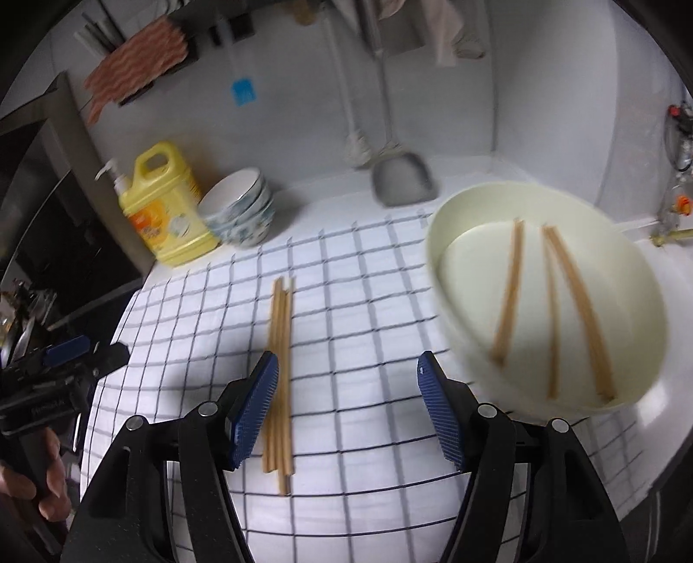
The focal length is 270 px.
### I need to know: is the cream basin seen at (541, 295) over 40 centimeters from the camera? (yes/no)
no

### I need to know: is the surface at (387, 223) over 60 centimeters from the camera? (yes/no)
no

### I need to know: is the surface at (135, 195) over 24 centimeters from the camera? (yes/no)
yes

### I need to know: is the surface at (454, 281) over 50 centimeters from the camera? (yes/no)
no

